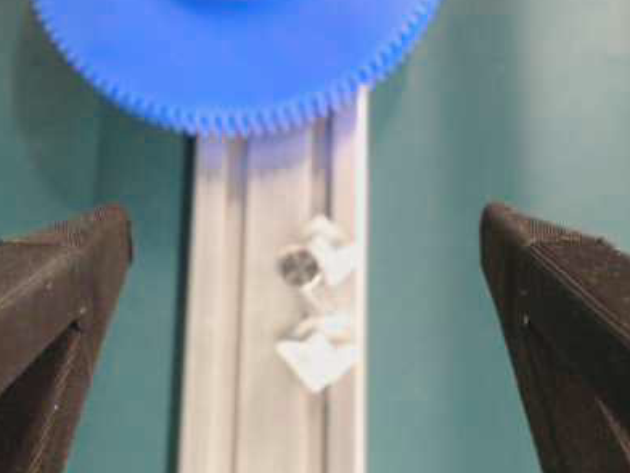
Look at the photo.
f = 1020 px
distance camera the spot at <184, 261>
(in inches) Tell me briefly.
Its depth is about 14.9 inches.
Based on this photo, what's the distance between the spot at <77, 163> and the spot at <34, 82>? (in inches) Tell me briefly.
approx 1.6 inches
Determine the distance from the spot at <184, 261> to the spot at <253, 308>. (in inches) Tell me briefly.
Somewhere around 1.7 inches.
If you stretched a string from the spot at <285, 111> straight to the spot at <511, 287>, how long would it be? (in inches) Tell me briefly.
About 8.1 inches.
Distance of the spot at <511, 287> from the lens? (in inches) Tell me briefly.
Maybe 5.8 inches.
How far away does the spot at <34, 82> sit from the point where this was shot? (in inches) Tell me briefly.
I'd estimate 16.0 inches.
